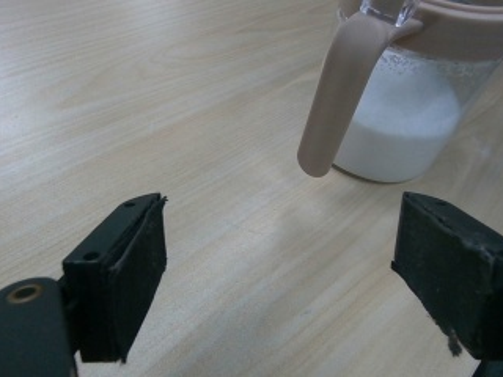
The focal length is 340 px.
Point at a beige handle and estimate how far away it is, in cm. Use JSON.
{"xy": [363, 35], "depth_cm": 11.9}
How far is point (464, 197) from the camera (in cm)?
19.7
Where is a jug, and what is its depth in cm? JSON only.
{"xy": [425, 47], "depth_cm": 13.1}
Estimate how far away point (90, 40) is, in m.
0.266
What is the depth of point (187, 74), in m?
0.248
